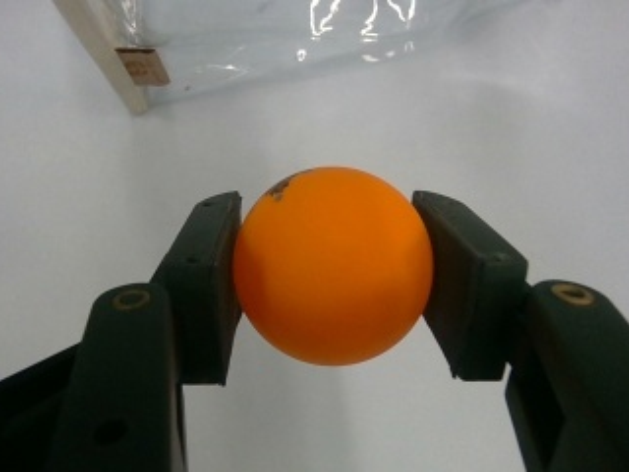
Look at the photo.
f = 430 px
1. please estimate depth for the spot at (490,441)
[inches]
9.4 in
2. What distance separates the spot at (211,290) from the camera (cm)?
7.5 cm
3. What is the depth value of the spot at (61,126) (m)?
0.243 m
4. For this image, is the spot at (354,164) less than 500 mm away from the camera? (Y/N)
Y
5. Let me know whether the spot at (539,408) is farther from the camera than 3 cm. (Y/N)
Y
